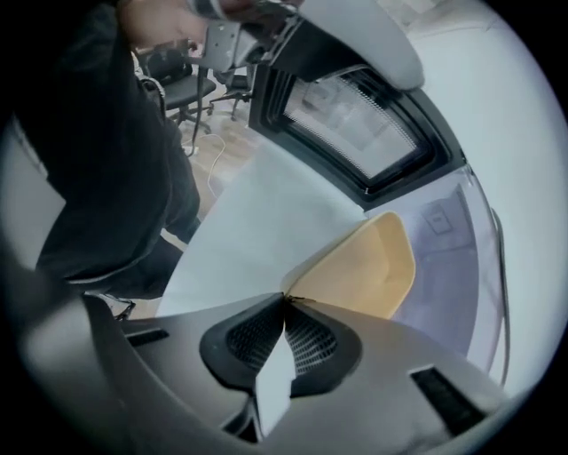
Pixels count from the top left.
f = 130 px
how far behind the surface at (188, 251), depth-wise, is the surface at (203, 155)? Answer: Roughly 86.2 cm
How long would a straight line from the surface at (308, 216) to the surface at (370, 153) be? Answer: Roughly 16.9 cm
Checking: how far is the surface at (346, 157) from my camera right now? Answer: Roughly 23.5 cm
